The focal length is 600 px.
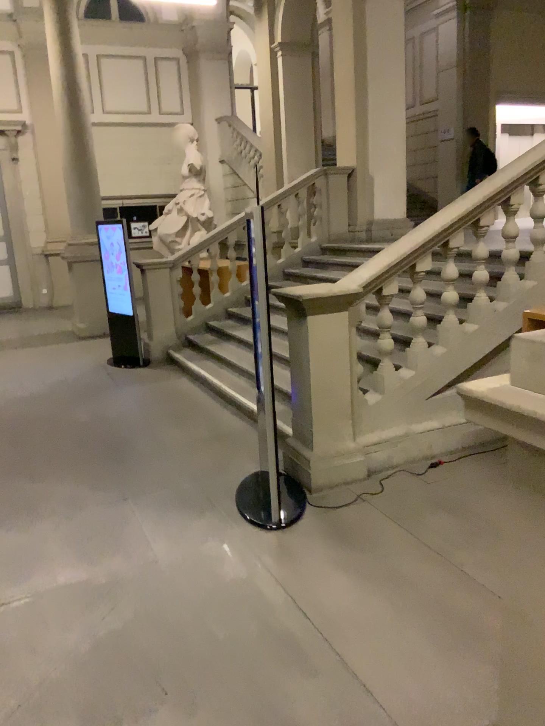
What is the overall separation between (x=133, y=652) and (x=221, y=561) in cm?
73

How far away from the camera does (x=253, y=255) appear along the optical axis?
12.6ft

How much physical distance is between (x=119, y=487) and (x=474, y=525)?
89.6 inches

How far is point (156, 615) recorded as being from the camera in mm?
2754

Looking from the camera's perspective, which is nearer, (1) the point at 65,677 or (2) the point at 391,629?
(1) the point at 65,677

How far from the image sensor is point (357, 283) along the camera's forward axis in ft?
12.6

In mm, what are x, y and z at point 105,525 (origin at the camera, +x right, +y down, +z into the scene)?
(-990, 1011, 3600)

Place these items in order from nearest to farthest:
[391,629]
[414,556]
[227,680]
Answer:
[227,680] → [391,629] → [414,556]

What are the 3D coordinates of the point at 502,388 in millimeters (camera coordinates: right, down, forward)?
(565, 82, 1478)

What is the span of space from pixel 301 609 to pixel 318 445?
4.29 ft

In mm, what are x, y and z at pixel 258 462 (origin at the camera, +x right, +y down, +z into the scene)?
(-93, 767, 4316)

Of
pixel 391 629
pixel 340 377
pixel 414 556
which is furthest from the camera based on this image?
pixel 340 377

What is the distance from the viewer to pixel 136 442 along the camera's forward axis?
4.89 metres

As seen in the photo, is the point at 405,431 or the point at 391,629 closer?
the point at 391,629

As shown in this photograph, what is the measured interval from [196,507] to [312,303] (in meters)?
1.47

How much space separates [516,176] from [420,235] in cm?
93

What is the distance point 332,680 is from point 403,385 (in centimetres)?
229

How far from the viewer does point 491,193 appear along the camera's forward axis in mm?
4273

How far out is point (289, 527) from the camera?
347 cm

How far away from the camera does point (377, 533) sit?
336 cm

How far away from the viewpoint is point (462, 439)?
14.1 feet

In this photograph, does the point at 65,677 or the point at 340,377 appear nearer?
the point at 65,677

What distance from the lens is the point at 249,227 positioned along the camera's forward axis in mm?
3793
